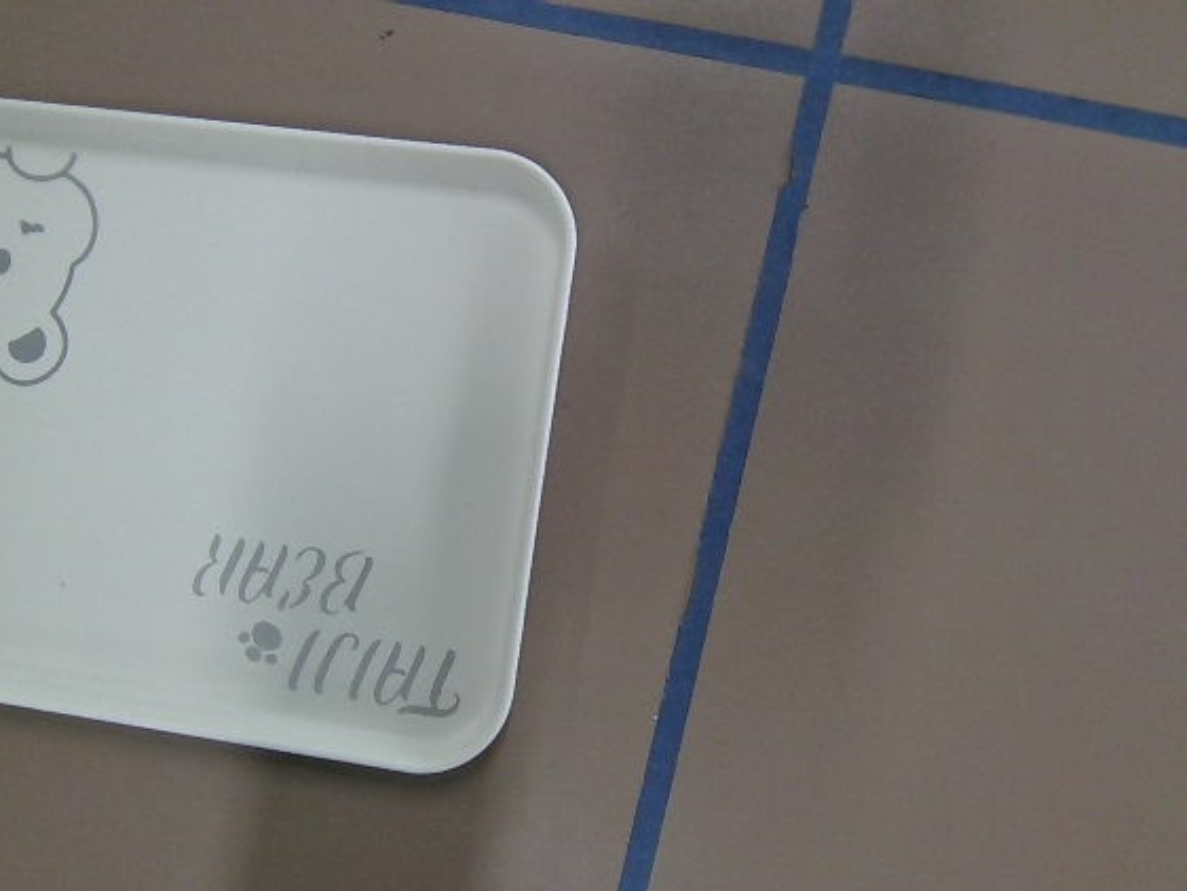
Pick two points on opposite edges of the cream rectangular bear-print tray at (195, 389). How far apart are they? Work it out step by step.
True span ~ 22.5 cm
Opposite edges: (147, 724), (209, 124)
Span in pixels = sqrt((209 - 147)**2 + (724 - 124)**2) = 603 px
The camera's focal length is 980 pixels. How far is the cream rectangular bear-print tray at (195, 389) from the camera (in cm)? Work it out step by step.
Distance = focal length * true span / span in pixels = 980 * 22.5 / 603 = 36.6 cm
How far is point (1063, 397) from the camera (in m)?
0.34
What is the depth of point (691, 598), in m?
0.35
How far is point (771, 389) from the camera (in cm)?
34.8
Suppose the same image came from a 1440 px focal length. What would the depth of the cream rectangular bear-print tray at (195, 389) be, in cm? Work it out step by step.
Distance = focal length * true span / span in pixels = 1440 * 22.5 / 603 = 53.7 cm
